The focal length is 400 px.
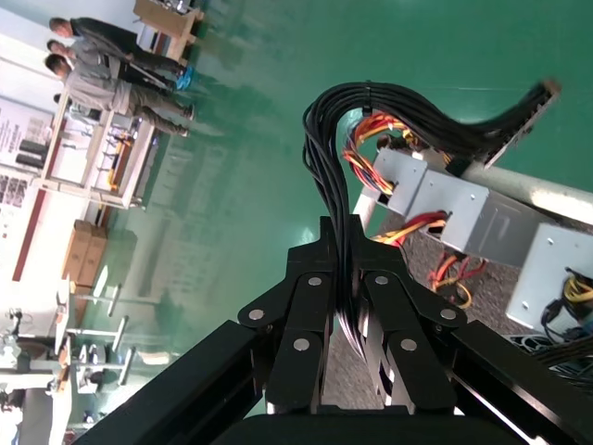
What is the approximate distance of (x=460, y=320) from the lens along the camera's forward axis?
0.11m

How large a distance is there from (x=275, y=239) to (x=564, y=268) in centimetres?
237.7

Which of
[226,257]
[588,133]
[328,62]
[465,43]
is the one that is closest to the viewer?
[588,133]

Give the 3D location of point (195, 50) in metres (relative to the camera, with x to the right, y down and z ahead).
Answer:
(-1.124, -1.934, 4.606)

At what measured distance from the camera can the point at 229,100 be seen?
3.57 meters

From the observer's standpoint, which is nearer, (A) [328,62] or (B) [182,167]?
(A) [328,62]

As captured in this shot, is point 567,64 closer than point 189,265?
Yes

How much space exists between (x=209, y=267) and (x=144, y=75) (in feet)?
7.37

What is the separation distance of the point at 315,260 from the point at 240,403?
0.06m

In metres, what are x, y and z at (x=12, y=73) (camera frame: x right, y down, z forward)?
(-3.177, -1.668, 4.685)

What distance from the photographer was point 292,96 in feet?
8.99

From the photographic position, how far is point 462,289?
0.45 metres

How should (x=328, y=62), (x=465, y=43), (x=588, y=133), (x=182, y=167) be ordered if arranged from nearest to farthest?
(x=588, y=133) < (x=465, y=43) < (x=328, y=62) < (x=182, y=167)

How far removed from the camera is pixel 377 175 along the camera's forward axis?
44.4 cm

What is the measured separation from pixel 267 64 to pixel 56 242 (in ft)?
13.17

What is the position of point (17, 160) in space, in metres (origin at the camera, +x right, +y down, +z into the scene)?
(-3.306, -0.730, 4.943)

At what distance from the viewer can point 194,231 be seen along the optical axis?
3.64 metres

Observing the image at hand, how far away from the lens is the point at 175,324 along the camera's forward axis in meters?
3.59

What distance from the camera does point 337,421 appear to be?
0.228ft

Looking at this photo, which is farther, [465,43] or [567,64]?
[465,43]

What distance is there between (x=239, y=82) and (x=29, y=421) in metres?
3.54

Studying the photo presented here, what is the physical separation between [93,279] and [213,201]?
9.922 ft

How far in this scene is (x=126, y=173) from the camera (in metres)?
5.01
